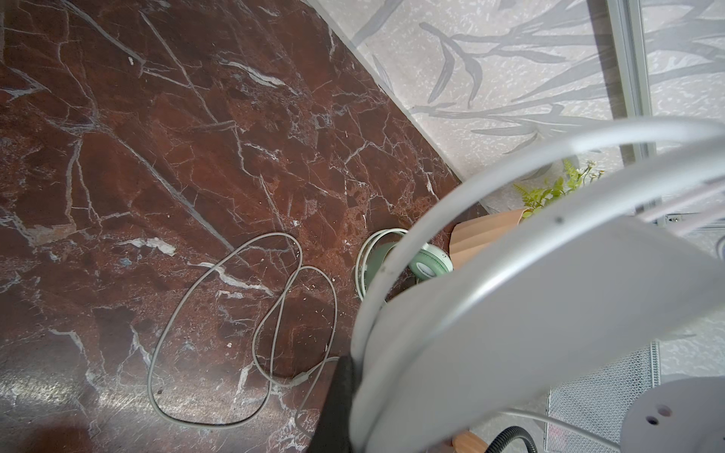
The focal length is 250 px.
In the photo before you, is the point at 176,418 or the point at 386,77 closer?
the point at 176,418

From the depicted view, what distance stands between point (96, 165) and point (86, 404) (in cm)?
24.6

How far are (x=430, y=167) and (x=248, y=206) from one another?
48.1cm

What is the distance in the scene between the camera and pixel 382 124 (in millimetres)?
581

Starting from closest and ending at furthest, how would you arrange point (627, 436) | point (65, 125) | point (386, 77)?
1. point (627, 436)
2. point (65, 125)
3. point (386, 77)

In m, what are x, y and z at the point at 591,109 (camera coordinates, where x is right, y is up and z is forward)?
(0.469, 0.222, 0.517)

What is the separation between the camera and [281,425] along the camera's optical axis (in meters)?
0.41

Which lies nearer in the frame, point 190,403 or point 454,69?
point 190,403

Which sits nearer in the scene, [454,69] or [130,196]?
[130,196]

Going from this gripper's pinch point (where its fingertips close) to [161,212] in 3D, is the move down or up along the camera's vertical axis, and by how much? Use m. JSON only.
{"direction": "up", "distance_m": 0.067}

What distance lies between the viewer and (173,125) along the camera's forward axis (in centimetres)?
33.6

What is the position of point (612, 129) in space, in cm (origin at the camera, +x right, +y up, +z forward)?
(6.3, 2.2, 6.3)

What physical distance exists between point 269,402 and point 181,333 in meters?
0.17

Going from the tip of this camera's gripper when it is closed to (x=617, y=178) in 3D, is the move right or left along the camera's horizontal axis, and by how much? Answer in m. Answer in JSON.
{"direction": "right", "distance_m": 0.050}

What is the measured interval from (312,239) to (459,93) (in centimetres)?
45.6

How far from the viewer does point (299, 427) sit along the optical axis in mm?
424

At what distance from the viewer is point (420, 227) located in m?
0.08

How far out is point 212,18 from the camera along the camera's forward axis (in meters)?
0.37

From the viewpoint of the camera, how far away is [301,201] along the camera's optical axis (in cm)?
44.6

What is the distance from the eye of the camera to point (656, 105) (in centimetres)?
47.0

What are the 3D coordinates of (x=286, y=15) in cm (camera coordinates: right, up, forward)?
(-13.1, 34.4, 44.5)

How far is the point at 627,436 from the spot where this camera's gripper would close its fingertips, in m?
0.16

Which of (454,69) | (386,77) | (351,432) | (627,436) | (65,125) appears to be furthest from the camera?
(386,77)

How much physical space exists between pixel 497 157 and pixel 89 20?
811 millimetres

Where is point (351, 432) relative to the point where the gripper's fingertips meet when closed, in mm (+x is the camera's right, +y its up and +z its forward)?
(-2, 2, -30)

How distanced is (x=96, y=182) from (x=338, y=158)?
0.34 meters

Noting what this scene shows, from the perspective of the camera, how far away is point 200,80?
14.09 inches
